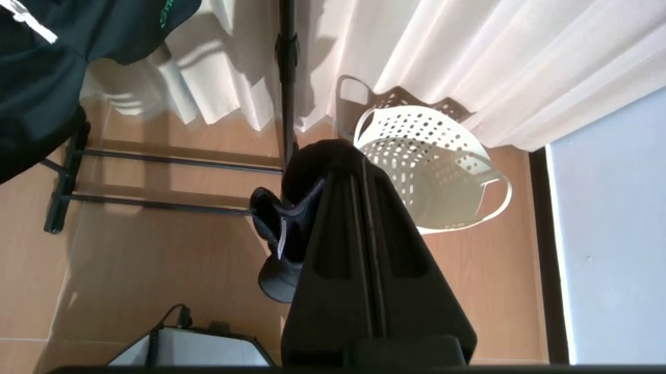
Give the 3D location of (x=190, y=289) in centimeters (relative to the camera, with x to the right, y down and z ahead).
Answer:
(-45.7, 33.1, 110.2)

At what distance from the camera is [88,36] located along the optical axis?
1.569 feet

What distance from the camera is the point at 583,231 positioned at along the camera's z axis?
1127 millimetres

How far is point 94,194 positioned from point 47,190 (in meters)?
0.152

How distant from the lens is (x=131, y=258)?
1103mm

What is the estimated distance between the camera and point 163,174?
1186 mm

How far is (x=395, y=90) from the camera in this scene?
1.054 meters

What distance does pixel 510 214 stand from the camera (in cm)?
133.4

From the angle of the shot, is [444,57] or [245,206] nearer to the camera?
[444,57]

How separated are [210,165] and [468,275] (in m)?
1.026

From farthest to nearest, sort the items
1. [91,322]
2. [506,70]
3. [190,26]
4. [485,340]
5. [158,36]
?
[485,340]
[91,322]
[506,70]
[190,26]
[158,36]

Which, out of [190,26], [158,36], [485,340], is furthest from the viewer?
[485,340]

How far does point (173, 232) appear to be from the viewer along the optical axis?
1141mm

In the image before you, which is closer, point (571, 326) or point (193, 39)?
point (193, 39)

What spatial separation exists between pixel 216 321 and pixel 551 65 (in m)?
1.228

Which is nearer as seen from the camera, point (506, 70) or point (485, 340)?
point (506, 70)

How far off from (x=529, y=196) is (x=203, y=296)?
1.292m

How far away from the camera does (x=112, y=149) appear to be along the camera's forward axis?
1.185 m

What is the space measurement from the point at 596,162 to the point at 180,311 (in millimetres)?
1437

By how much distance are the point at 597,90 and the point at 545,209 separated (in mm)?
482

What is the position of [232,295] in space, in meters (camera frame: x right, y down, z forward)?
(-0.324, 0.355, 1.114)

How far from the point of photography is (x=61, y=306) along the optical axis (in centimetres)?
104.0

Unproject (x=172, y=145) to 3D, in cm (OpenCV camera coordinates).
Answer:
(-57.3, -15.4, 121.9)
